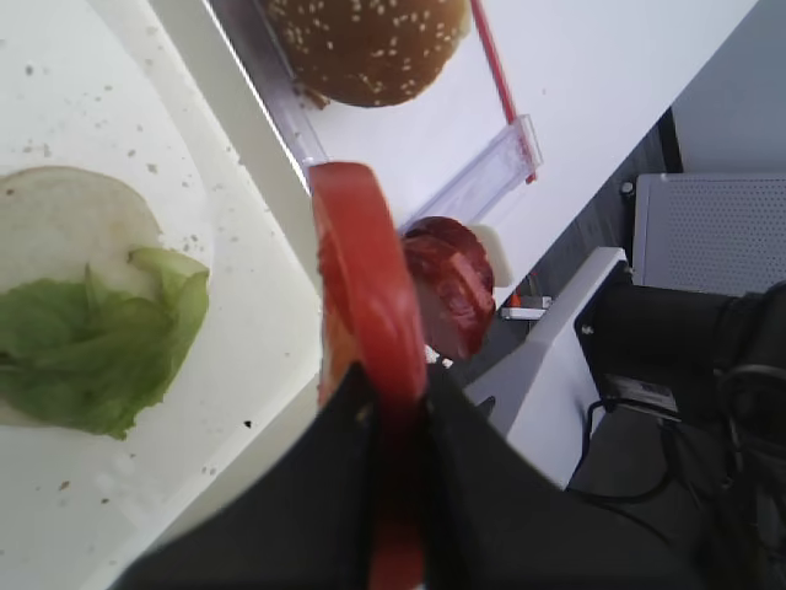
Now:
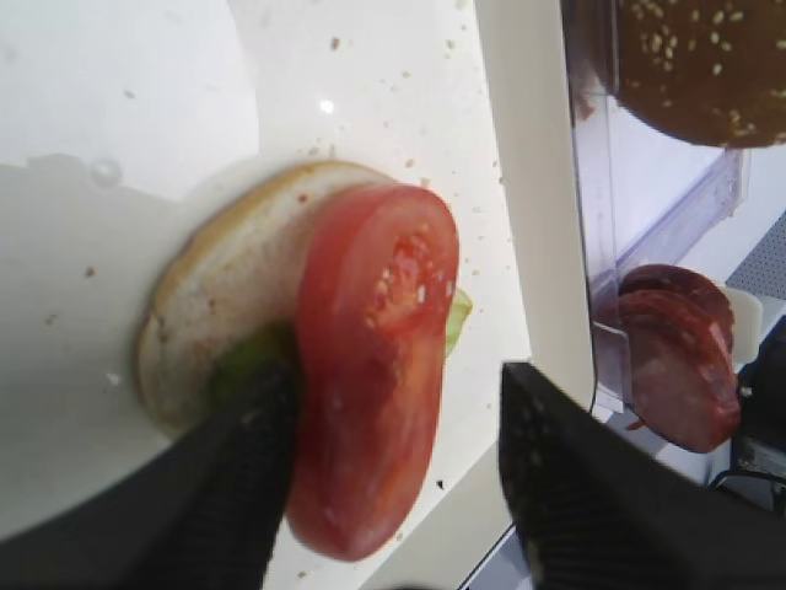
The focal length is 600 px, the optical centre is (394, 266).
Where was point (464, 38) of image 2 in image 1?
[163, 56]
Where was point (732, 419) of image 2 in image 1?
[470, 322]
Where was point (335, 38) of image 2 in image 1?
[29, 66]
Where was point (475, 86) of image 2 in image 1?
[186, 91]
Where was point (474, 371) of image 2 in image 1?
[260, 323]
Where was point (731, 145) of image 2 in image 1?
[382, 102]
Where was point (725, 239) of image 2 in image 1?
[541, 200]
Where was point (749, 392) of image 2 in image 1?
[593, 331]
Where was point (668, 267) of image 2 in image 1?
[429, 218]
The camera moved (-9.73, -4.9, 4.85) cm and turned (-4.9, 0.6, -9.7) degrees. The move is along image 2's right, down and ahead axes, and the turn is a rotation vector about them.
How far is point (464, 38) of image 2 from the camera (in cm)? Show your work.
Same point in image 1: (163, 56)
Lens distortion: small
Without the rotation = (163, 56) rotated by (4.9, -0.6, 9.7) degrees = (192, -43)
Shift in x = 192 - 464 = -272 px
Pixels from centre = 192 - 394 = -202 px
Depth = (focal length * move right - pixels from centre * move ahead) / shift = (600 * (-9.73) - (-202) * 4.85) / (-272) = (-5838 - (-979.7)) / (-272) = -4858.3 / (-272) = 17.9 cm
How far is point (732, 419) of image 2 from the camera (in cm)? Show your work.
Same point in image 1: (470, 322)
Lens distortion: small
Without the rotation = (470, 322) rotated by (4.9, -0.6, 9.7) degrees = (457, 282)
Shift in x = 457 - 732 = -275 px
Pixels from centre = 457 - 394 = 63 px
Depth = (focal length * move right - pixels from centre * move ahead) / shift = (600 * (-9.73) - 63 * 4.85) / (-275) = (-5838 - 305.55) / (-275) = -6143.55 / (-275) = 22.3 cm
